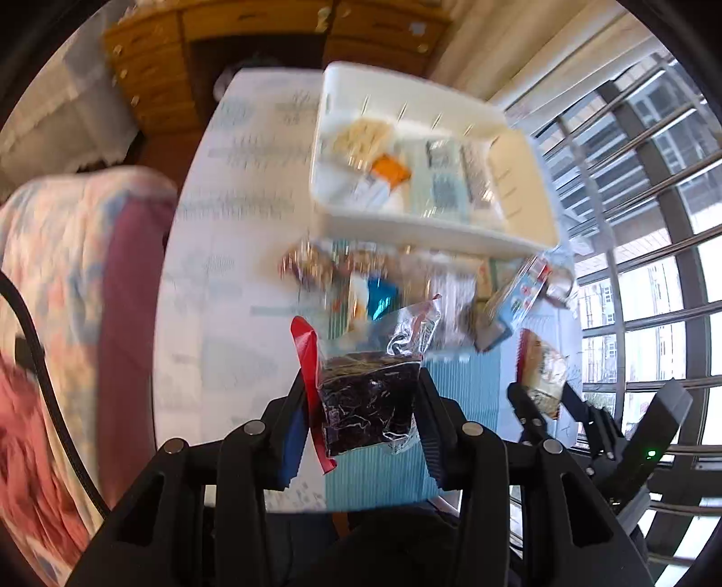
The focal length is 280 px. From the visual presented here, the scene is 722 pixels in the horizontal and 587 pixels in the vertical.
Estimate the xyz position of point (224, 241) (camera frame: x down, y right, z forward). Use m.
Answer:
(-0.075, -0.156, 0.289)

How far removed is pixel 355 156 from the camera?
309 mm

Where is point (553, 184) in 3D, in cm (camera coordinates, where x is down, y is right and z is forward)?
(-26.2, 42.0, 45.0)

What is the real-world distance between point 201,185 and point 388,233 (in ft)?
0.813

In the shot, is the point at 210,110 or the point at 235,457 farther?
the point at 210,110

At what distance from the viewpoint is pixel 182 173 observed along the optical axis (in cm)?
91.0

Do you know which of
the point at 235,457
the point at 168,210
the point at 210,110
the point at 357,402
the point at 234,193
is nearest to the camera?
the point at 235,457

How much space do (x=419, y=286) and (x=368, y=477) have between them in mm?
225

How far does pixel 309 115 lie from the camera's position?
344mm

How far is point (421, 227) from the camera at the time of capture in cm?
26.6

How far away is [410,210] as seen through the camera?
341 mm

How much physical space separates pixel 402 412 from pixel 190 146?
53.49 inches

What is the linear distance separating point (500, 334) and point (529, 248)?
0.408 feet

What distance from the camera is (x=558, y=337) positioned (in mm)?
378

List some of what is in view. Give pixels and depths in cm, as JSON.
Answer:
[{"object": "shiny blue wrapper", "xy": [381, 300], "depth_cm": 28.2}, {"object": "white plastic divided bin", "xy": [432, 234], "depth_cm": 28.3}]

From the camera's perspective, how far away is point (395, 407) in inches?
4.18

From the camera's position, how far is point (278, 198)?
0.312m

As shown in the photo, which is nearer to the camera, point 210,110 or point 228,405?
point 228,405
